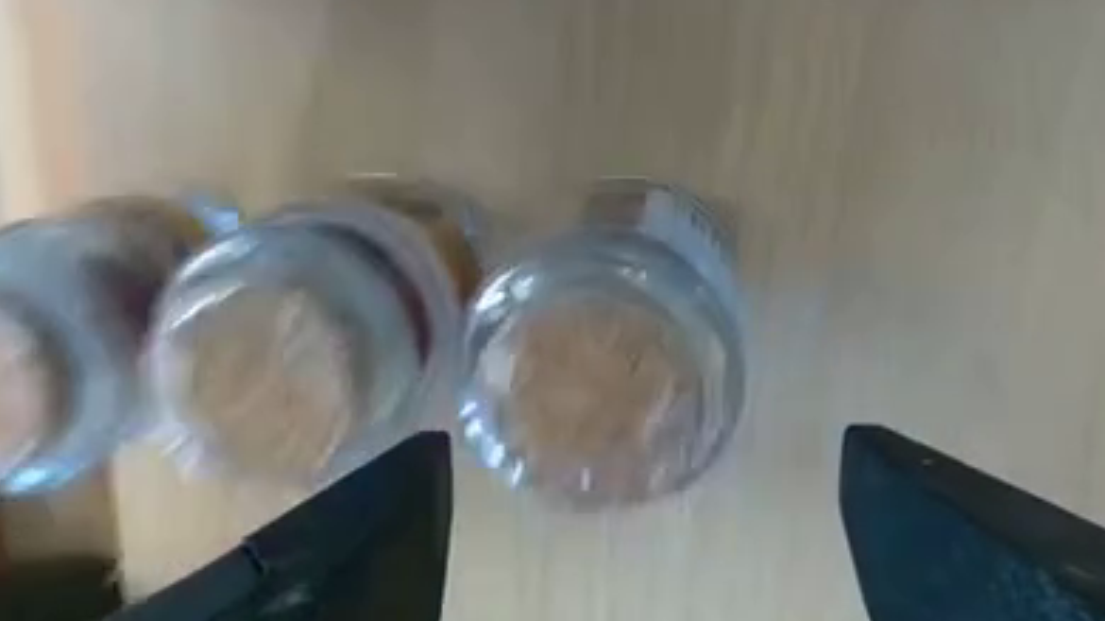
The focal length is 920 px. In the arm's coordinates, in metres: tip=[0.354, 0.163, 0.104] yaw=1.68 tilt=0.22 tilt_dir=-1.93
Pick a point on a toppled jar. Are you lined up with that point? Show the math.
Toppled jar: pixel (602, 398)
Where the gripper would land: (651, 449)
Offset right in the picture ~ -0.005 m
Offset up in the picture ~ 0.007 m
Picture right, in the arm's axes = (cos(yaw), sin(yaw)) = (cos(1.68), sin(1.68)) = (-0.109, 0.994)
Picture up, in the arm's axes = (-sin(yaw), cos(yaw)) = (-0.994, -0.109)
Move = offset right * picture right + offset up * picture up = -0.005 * (-0.109, 0.994) + 0.007 * (-0.994, -0.109) = (-0.006, -0.006) m
Goal = tip + move = (0.354, 0.163) + (-0.006, -0.006) = (0.348, 0.157) m
Length of the move = sqrt((-0.006)**2 + (-0.006)**2) = 0.008 m
Lined up (within 0.02 m)? 0.008 < 0.02, so yes
